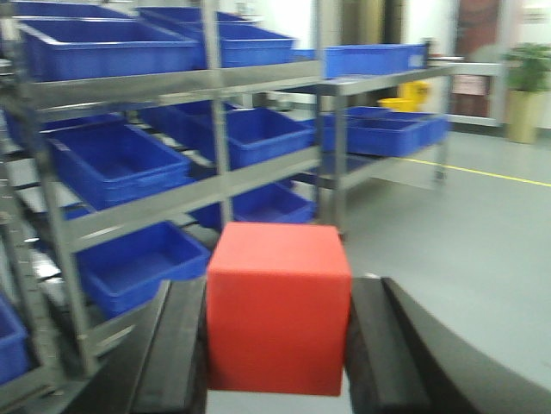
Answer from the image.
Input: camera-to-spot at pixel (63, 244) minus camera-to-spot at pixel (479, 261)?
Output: About -2.6 feet
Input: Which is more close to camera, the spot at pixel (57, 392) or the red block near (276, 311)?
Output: The red block near (276, 311)
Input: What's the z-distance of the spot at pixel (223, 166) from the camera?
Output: About 5.6 feet
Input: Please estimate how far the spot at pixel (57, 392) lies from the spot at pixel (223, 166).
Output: About 3.1 feet
